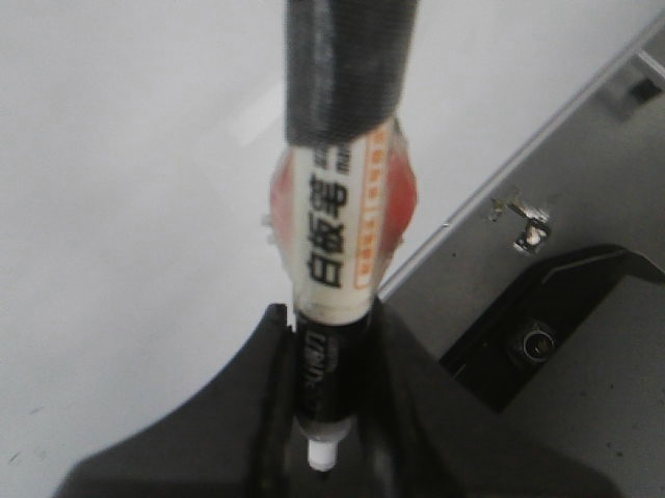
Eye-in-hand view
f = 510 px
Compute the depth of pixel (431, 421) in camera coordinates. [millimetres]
Depth: 74 millimetres.
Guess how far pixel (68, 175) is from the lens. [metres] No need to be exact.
It's about 0.20 metres away.
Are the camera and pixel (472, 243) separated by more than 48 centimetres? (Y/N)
Y
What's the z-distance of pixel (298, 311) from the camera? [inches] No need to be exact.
It's about 4 inches away.
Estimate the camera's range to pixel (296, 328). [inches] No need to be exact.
The depth is 4 inches.
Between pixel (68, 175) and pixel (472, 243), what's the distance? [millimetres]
Around 905 millimetres.
